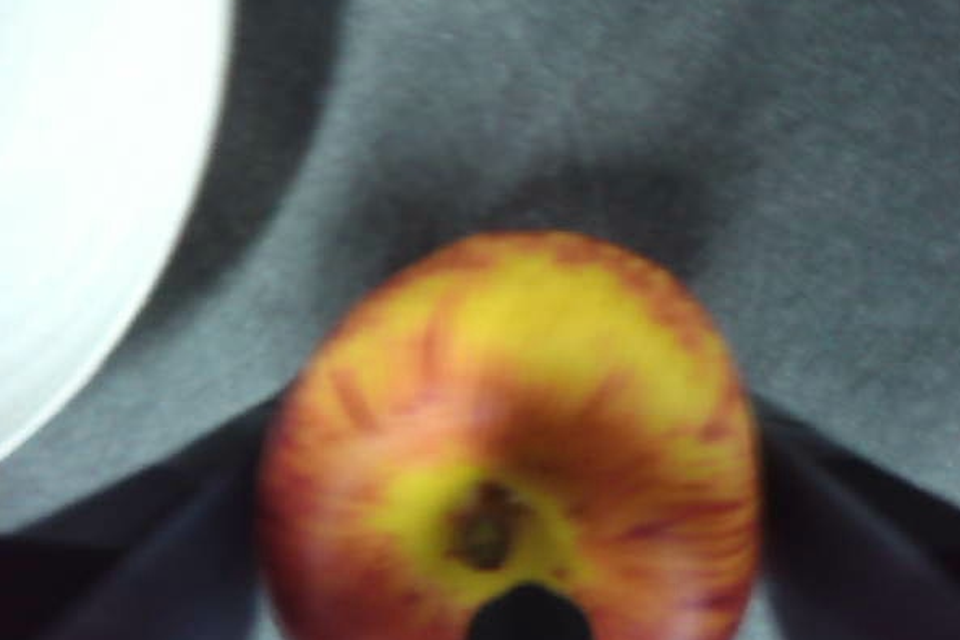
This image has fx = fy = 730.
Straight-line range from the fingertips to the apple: 4.9 cm.
